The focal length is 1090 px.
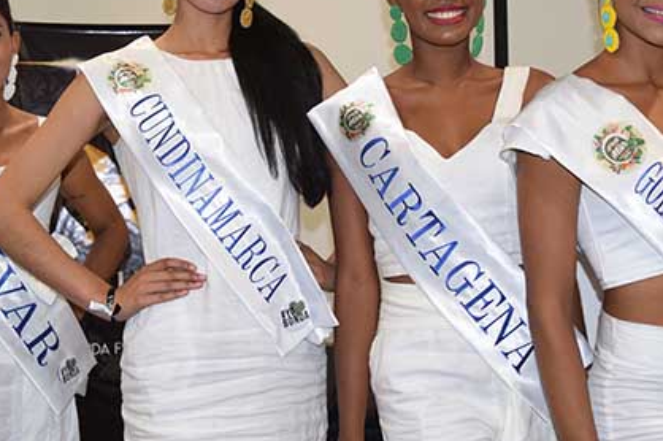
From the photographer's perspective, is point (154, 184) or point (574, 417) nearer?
point (574, 417)

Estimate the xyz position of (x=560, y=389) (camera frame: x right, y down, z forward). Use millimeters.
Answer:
(305, 225, 1472)

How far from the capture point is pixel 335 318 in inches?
69.9

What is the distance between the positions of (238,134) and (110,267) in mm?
710

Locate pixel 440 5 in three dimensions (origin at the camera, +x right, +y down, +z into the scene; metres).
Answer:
(0.17, -0.34, 1.73)

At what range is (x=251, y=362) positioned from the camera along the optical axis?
66.0 inches

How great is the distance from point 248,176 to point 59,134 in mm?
307

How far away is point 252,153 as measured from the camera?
175 centimetres

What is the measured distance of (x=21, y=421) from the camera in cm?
200

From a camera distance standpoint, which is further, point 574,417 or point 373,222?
point 373,222

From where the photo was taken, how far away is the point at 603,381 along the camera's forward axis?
1524mm

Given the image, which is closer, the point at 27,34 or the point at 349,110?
the point at 349,110

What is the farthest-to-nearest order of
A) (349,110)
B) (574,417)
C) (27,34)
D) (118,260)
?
1. (27,34)
2. (118,260)
3. (349,110)
4. (574,417)

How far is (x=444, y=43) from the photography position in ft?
5.75

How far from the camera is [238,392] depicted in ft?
5.43

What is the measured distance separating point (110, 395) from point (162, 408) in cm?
138

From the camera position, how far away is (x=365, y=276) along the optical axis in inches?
69.8

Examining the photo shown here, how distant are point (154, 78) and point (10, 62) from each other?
1.71 feet

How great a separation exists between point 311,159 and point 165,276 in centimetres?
31

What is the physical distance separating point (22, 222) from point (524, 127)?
790 millimetres

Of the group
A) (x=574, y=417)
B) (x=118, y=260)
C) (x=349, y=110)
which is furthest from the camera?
(x=118, y=260)

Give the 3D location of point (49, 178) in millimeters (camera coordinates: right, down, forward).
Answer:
(-450, -67, 1730)

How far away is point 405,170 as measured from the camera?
1.70 m
